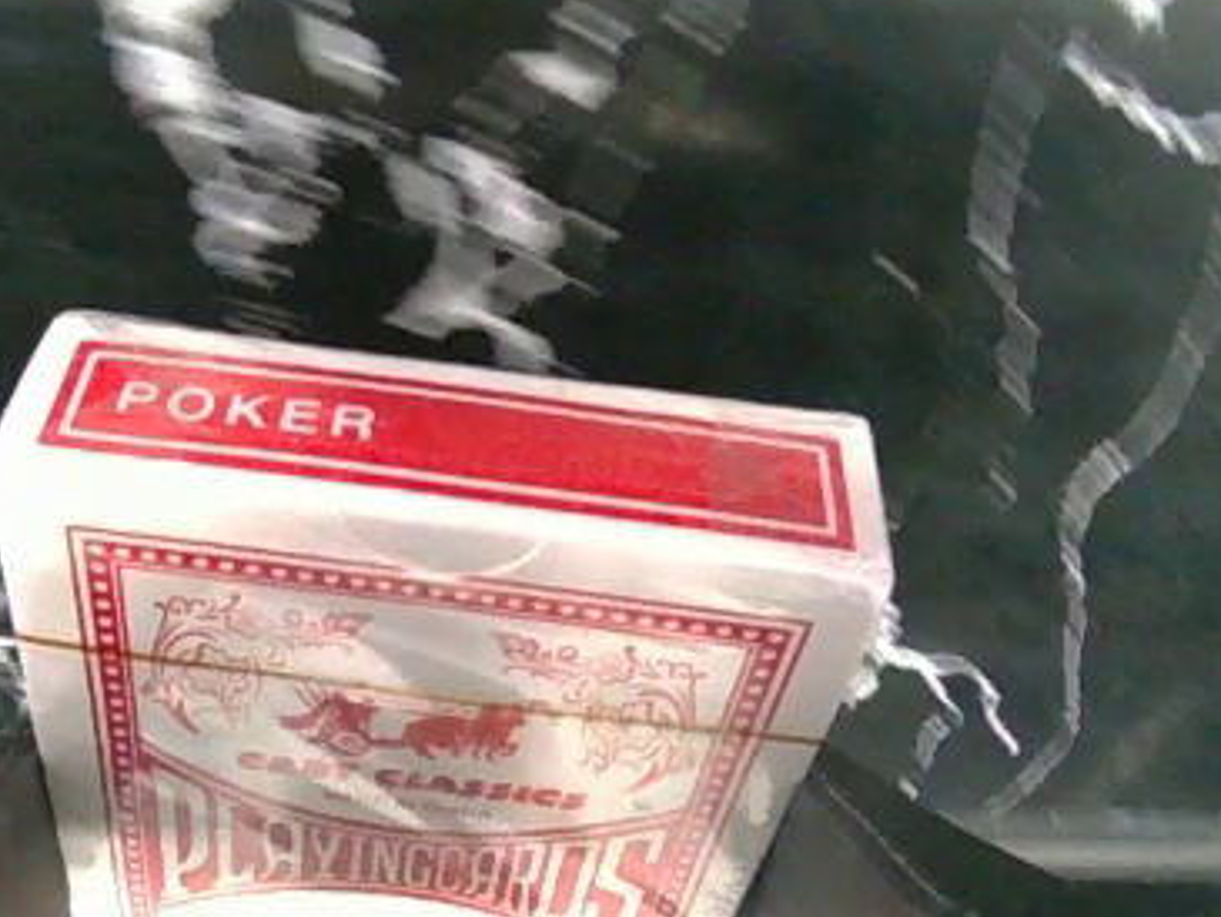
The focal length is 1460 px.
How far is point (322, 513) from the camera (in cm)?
10.2
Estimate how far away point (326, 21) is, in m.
0.12
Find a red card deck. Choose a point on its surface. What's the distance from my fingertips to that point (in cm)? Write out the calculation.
Where the fingertips would meet: pixel (412, 743), depth ≈ 14.9 cm
Red card deck: pixel (433, 711), depth ≈ 11.6 cm
Forward = object depth - fingertip depth = 11.6 - 14.9 = -3.3 cm
Right of the fingertips ≈ 0.2 cm
Down from the fingertips ≈ -0.7 cm
Distance = √(forward² + right² + down²) = √((-3.3)² + 0.2² + (-0.7)²) = 3.4 cm
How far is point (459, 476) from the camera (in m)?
0.10
